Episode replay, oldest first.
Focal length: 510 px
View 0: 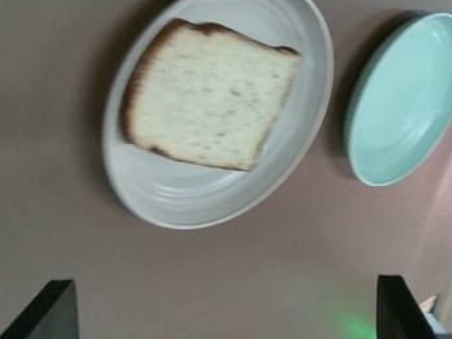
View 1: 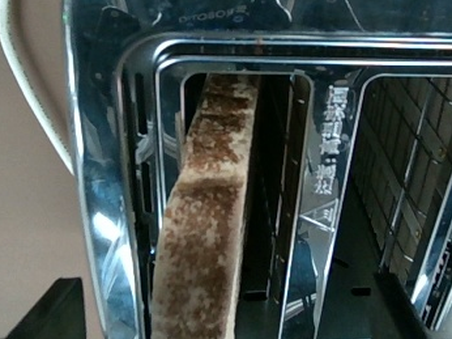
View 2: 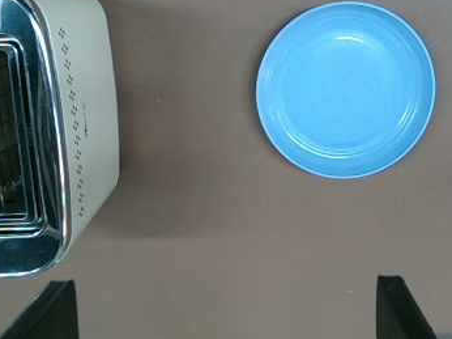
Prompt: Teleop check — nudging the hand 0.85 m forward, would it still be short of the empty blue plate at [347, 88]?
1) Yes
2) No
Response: 2

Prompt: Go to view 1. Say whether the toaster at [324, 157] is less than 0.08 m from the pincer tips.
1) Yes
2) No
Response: 1

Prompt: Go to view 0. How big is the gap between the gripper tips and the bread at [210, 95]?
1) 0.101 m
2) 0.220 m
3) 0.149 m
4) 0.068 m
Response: 2

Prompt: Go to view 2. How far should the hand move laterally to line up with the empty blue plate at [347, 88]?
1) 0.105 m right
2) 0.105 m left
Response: 1

